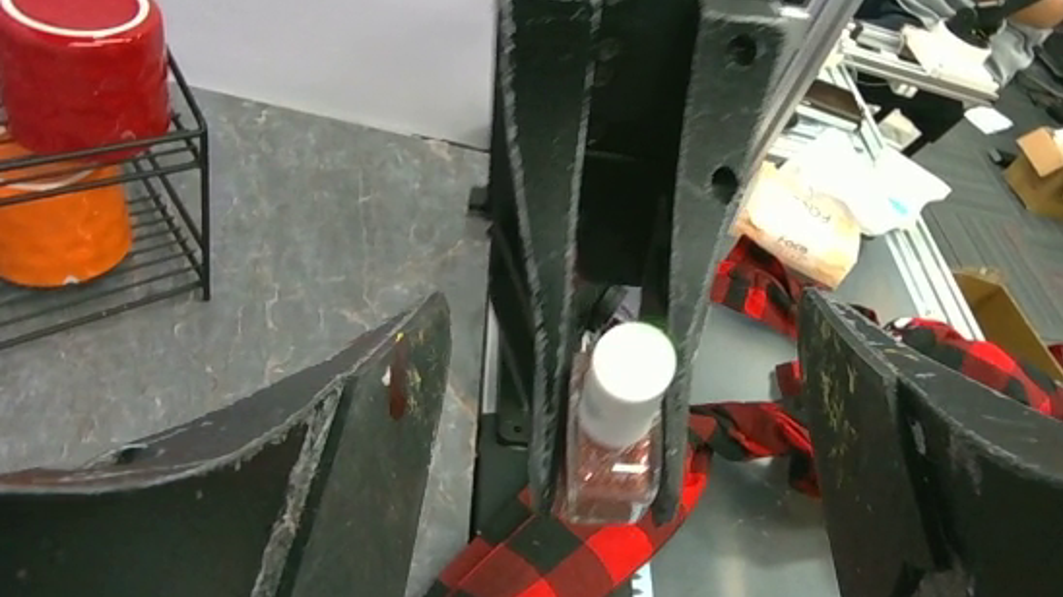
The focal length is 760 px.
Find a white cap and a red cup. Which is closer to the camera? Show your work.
White cap: pixel (631, 369), depth ≈ 14.2 cm
Red cup: pixel (84, 55), depth ≈ 42.0 cm
Depths: 14.2 < 42.0
Closer: white cap
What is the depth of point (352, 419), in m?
0.098
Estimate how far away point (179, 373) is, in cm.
53.2
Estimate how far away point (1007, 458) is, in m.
0.071
